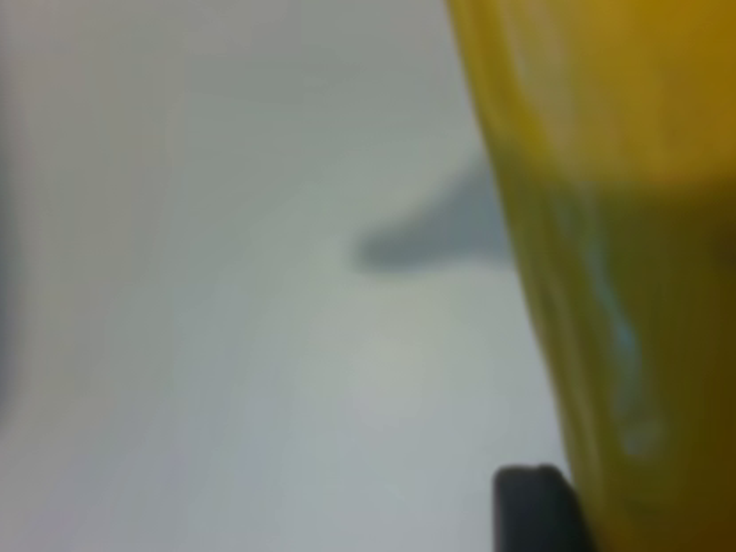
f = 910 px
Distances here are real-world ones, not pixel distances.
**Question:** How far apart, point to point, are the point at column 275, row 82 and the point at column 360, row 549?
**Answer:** approx. 5.6 in

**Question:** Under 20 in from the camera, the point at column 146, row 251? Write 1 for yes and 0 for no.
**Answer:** 1

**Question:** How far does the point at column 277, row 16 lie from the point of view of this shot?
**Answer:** approx. 9.3 in

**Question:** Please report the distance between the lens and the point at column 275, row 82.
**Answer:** approx. 9.5 in

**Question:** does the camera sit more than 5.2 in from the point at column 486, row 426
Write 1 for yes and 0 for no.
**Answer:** 1

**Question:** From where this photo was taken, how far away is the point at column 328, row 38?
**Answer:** approx. 9.3 in

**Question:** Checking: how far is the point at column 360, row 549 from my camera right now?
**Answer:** approx. 11.0 in

